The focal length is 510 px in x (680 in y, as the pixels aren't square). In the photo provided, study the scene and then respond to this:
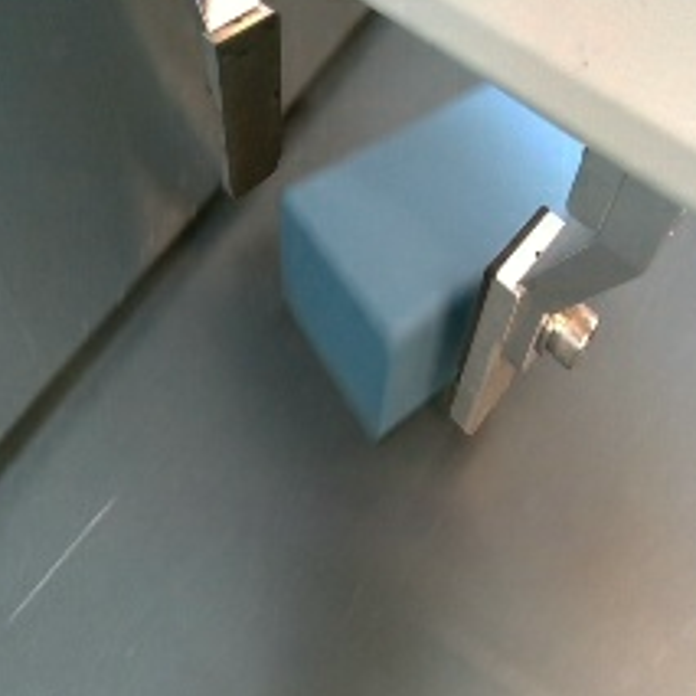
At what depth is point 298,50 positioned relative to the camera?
0.209 m

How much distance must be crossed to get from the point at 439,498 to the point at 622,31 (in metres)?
0.089

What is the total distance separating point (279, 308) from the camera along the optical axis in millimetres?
160

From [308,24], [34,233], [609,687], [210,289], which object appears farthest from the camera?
[308,24]

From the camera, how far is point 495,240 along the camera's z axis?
0.437 feet

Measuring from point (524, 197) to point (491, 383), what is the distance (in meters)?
0.043

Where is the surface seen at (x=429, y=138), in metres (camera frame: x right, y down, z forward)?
(0.024, -0.046, 0.153)

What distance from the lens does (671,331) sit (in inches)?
6.49

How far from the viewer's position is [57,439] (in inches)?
5.21

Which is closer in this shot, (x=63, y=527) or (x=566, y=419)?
(x=63, y=527)

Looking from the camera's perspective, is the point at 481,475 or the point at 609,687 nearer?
the point at 609,687

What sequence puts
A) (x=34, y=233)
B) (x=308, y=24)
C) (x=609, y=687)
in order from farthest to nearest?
1. (x=308, y=24)
2. (x=34, y=233)
3. (x=609, y=687)

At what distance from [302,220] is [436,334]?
0.040 metres

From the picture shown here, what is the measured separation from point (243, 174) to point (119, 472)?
8.1cm

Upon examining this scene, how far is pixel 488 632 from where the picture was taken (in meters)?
0.115

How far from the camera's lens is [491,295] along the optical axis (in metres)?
0.112

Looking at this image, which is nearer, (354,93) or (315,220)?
(315,220)

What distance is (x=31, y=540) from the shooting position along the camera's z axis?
0.118m

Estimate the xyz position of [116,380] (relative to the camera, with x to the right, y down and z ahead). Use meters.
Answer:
(-0.067, 0.007, 0.143)

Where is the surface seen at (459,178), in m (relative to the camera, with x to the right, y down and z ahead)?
(0.031, -0.035, 0.145)

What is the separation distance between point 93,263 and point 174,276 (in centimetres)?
2.8

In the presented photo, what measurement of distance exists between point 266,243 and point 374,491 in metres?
0.078

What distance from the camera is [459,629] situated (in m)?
0.115
